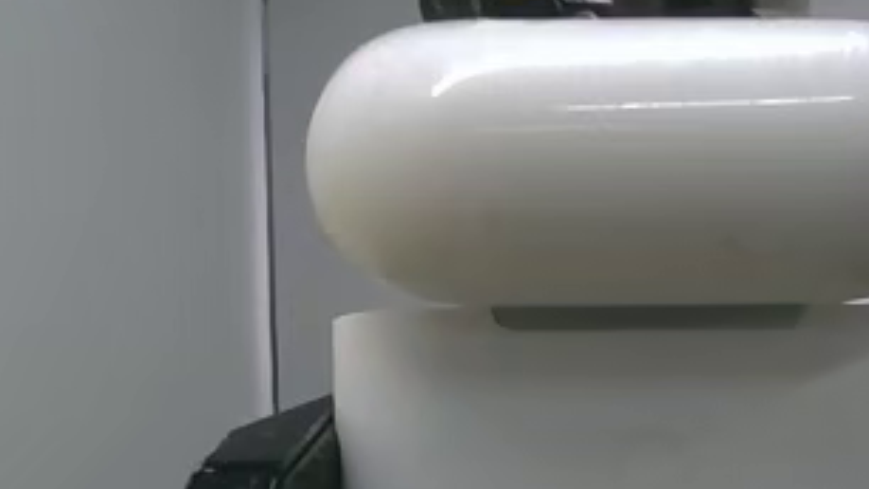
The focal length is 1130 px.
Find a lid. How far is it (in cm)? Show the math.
Location: (654, 154)
Opposite edges: (650, 18), (653, 305)
Span in pixels = sqrt((653 - 650)^2 + (305 - 18)^2) = 287 px
True span: about 2.0 cm
Distance = focal length * true span / span in pixels = 1130 * 2.0 / 287 = 7.9 cm
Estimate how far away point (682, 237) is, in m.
0.077
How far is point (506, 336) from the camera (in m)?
0.087
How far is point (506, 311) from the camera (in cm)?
8.6
